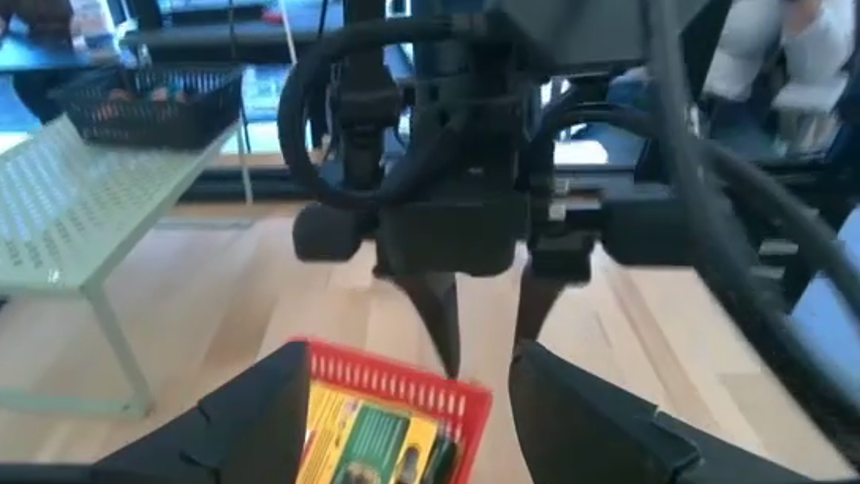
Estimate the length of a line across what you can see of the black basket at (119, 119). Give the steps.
Physical span ≈ 17.1 cm
Opposite edges: (58, 103), (239, 109)
Apparent span = √((239 - 58)² + (109 - 103)²) = 181 px
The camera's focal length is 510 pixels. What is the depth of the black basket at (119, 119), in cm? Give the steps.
Depth = focal length · physical span / apparent span = 510 · 17.1 / 181 = 48.2 cm
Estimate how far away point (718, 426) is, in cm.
36.9
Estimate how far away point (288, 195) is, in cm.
68.8
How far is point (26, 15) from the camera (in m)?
1.94
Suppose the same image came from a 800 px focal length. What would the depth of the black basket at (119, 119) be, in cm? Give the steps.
Depth = focal length · physical span / apparent span = 800 · 17.1 / 181 = 75.6 cm
